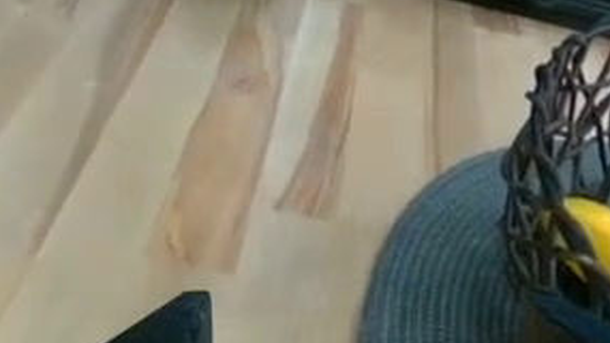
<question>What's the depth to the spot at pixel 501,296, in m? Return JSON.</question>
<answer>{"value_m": 0.336}</answer>
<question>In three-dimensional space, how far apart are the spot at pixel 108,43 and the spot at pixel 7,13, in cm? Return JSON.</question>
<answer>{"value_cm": 6.6}</answer>
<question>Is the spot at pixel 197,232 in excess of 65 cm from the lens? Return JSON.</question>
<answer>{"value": false}</answer>
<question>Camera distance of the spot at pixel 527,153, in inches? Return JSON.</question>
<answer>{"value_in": 10.1}</answer>
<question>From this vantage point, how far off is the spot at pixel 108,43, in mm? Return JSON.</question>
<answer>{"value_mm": 436}</answer>
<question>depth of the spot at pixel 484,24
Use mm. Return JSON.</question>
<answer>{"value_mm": 550}</answer>
